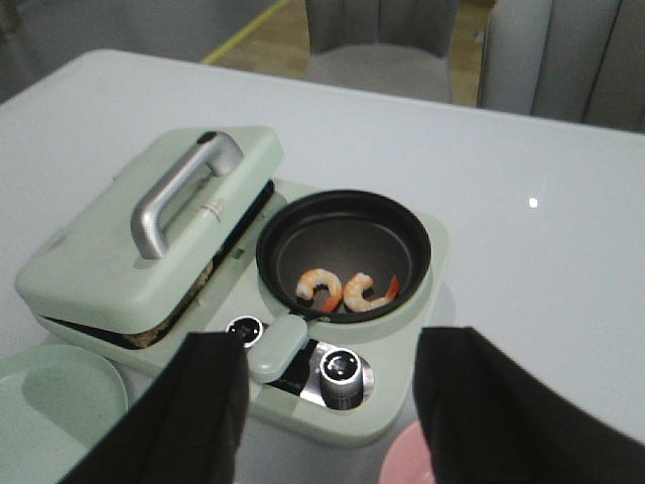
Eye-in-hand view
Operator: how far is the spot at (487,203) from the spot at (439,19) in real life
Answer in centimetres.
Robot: 104.4 cm
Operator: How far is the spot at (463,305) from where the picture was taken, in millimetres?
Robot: 508 mm
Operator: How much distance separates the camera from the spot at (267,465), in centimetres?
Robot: 40.1 cm
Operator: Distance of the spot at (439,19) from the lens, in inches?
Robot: 58.0 in
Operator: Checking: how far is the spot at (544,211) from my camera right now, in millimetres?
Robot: 606 mm
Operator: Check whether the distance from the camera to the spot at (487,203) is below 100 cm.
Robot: yes
